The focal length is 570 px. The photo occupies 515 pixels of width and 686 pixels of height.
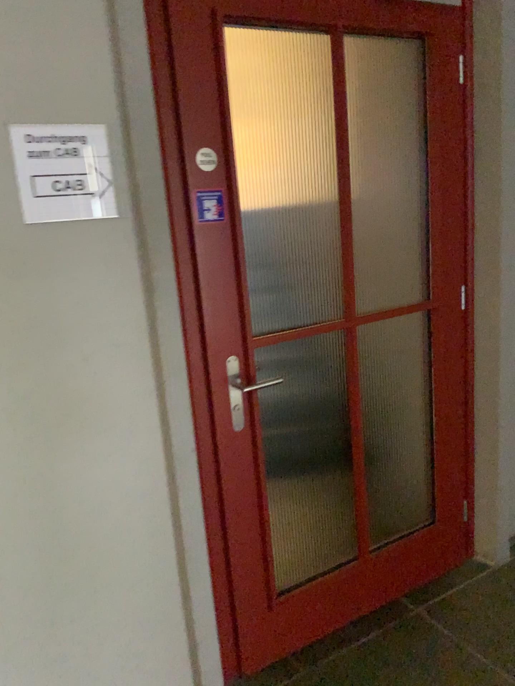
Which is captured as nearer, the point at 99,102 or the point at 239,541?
the point at 99,102

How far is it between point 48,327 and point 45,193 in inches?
12.1

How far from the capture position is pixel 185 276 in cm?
155

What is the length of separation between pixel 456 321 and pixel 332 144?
832 millimetres

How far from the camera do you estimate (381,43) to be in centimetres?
214

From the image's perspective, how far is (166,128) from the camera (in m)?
1.48

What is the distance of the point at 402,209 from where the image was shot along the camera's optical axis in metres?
2.28

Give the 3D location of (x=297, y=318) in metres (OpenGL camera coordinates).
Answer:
(0.13, 0.05, -1.77)

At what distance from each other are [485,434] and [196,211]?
1458mm

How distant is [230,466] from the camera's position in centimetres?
172

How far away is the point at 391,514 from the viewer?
2594 millimetres

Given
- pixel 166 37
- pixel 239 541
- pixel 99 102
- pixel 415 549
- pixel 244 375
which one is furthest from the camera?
pixel 415 549

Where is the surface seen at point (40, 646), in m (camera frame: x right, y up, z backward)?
(-0.55, -0.79, -1.45)

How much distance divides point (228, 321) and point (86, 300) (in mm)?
418

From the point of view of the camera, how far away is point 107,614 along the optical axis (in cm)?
152

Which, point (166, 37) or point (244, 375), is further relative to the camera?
point (244, 375)

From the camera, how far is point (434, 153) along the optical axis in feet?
6.30

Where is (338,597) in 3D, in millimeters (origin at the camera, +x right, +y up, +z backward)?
(289, -927, -2006)

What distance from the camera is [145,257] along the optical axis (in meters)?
1.42

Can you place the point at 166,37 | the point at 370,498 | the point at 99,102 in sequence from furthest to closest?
the point at 370,498 > the point at 166,37 > the point at 99,102

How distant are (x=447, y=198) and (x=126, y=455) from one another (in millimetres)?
1391

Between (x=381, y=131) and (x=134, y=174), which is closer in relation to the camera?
(x=134, y=174)

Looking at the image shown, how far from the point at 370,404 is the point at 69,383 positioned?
1516 mm
